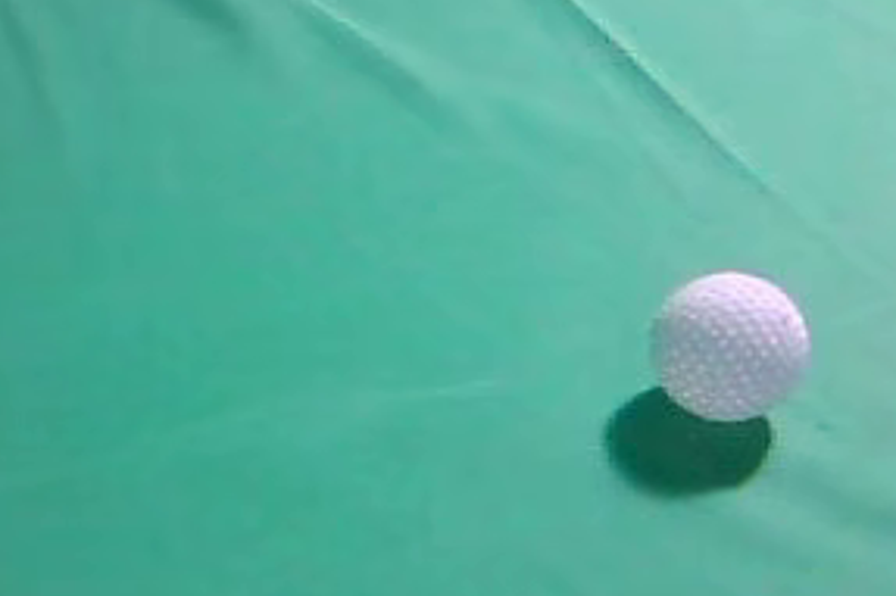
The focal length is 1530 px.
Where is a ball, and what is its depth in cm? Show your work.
Location: (732, 344)
Endpoints: (654, 346), (810, 346)
Apparent size = 810 - 654 = 156 px
Physical size ≈ 3.9 cm
Distance from the camera = focal length * physical size / apparent size = 1530 * 3.9 / 156 = 38.2 cm
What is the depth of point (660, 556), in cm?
38.1
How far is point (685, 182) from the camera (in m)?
0.52
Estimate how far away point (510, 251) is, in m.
0.49
